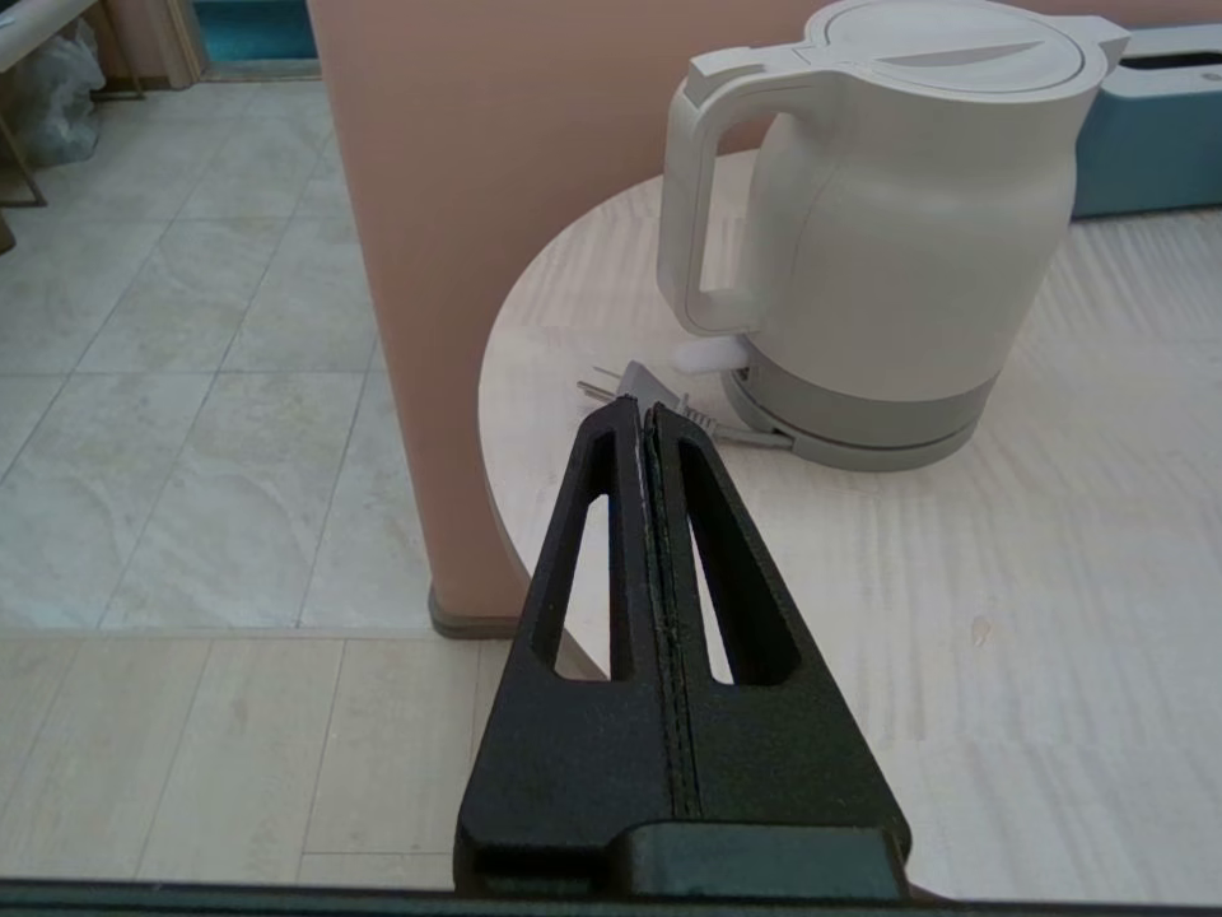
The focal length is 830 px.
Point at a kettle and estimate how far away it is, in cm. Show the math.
Pixel: (871, 229)
Opposite edges: (665, 172), (1050, 262)
Size in pixels = √((1050 - 665)² + (262 - 172)²) = 395 px
Physical size ≈ 17.7 cm
Depth = focal length × physical size / size in pixels = 830 × 17.7 / 395 = 37.2 cm
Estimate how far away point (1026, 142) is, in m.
0.33
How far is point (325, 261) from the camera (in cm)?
196.5
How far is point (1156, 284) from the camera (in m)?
0.55
